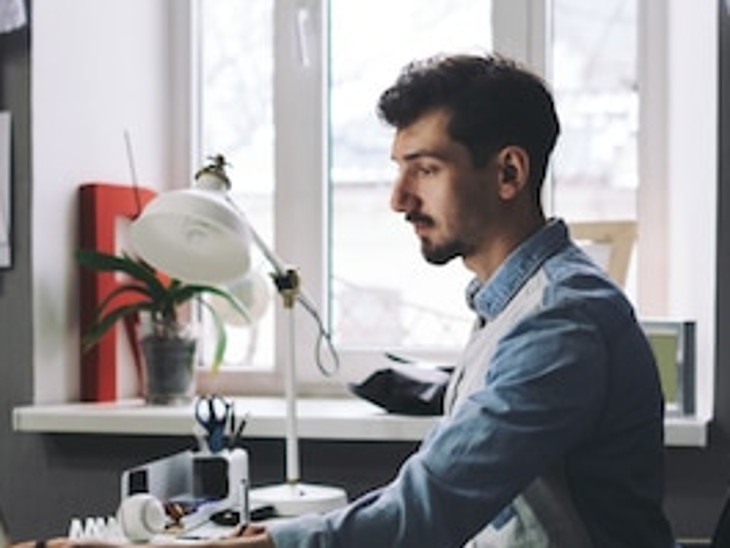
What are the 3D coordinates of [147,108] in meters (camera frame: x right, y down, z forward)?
(-0.45, -0.34, 3.43)

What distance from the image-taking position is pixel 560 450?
1730 mm

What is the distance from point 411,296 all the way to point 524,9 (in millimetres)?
613

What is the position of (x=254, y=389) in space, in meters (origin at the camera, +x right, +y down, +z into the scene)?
(-0.22, 0.24, 3.34)

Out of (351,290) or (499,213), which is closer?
(499,213)

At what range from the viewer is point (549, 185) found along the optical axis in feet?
10.5

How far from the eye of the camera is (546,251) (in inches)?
77.8

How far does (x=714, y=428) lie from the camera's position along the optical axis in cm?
266

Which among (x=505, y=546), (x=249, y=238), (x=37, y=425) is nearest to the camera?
(x=505, y=546)

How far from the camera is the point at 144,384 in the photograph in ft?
10.5

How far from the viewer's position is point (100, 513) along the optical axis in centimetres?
302

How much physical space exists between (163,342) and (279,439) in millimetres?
351

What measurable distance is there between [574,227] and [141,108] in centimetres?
95

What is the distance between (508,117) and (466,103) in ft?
0.18

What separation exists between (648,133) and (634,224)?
8.9 inches

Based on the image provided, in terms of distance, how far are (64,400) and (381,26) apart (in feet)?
3.21

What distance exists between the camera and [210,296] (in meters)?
3.22

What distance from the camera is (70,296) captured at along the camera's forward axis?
126 inches

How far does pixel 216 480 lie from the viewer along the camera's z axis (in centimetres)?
251

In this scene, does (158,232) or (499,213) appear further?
(158,232)

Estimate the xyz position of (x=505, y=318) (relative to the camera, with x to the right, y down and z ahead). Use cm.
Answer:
(17, 5, 196)

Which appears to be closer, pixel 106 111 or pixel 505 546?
pixel 505 546

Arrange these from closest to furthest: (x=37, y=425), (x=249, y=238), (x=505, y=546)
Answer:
(x=505, y=546), (x=249, y=238), (x=37, y=425)
